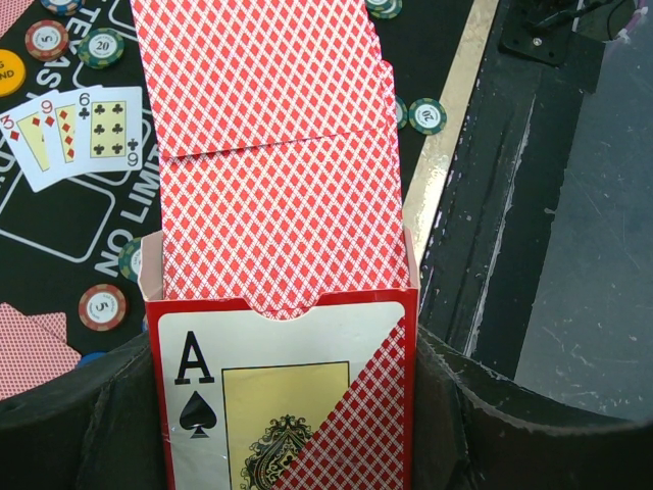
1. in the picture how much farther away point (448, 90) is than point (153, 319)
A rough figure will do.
Around 36 cm deeper.
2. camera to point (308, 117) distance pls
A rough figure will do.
I'd say 12 cm.
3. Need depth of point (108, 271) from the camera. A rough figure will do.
About 39 cm.
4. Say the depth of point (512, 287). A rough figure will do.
Looks like 42 cm.
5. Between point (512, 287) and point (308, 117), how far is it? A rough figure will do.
36 cm or so.
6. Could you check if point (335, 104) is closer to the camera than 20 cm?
yes
